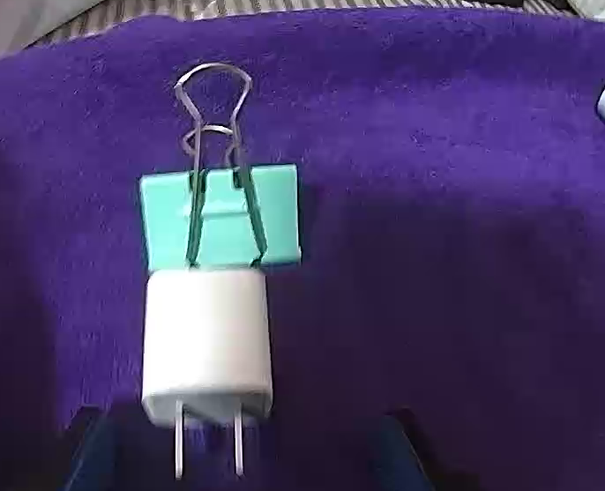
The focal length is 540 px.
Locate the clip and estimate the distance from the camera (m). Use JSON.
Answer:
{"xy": [221, 227], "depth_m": 0.142}

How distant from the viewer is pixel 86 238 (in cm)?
14.6

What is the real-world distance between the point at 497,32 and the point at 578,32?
4.5 cm

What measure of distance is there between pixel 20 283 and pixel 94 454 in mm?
59

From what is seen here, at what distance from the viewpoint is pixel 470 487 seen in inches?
3.31

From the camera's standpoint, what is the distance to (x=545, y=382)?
0.140 meters

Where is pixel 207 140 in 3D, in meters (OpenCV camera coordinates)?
(-0.030, -0.034, 0.170)

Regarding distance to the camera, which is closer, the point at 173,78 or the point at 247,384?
the point at 247,384

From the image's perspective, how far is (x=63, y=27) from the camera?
0.214 meters

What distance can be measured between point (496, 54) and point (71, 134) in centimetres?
15.9

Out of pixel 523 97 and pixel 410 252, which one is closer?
pixel 410 252

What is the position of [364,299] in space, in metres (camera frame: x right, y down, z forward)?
(0.017, 0.015, 0.148)

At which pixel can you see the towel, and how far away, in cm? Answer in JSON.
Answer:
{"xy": [475, 331], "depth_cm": 14.6}

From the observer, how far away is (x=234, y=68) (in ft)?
0.526

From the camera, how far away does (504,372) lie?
0.140 metres

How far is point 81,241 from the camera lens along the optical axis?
0.477ft

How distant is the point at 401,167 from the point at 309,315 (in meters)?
0.065

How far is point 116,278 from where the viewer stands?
5.57 inches

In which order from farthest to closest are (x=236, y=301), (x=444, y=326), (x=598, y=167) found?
(x=598, y=167) > (x=444, y=326) > (x=236, y=301)
